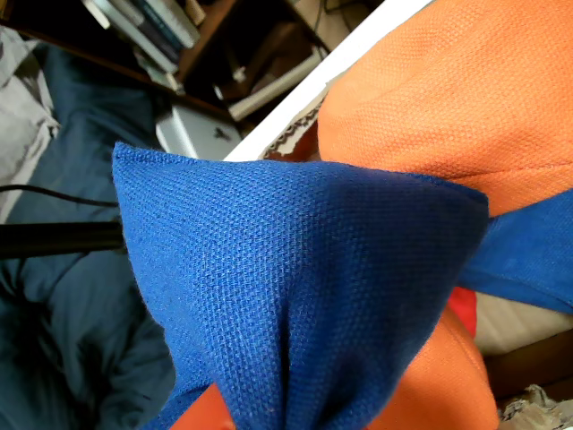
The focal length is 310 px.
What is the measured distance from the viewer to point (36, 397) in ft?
1.465

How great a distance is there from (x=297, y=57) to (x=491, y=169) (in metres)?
0.824

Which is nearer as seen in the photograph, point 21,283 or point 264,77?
point 21,283

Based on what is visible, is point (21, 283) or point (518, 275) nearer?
point (518, 275)

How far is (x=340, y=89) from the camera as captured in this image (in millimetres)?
98

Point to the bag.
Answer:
[296, 296]

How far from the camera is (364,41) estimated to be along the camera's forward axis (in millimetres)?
202

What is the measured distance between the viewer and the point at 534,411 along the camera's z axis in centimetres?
10.3

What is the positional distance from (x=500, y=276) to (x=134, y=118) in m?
0.670

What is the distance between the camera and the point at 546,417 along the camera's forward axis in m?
0.098

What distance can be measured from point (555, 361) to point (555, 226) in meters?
0.069

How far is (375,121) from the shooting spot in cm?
7.7

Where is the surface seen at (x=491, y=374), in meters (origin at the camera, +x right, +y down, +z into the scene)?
(0.102, 0.077, 0.154)

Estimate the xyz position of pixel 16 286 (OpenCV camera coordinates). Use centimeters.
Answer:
(-45.4, 11.2, 52.1)

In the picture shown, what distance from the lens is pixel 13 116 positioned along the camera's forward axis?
0.643 m

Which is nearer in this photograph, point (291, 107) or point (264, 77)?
point (291, 107)

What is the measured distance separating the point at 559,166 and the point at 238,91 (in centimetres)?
82.8

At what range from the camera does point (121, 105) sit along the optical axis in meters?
0.618
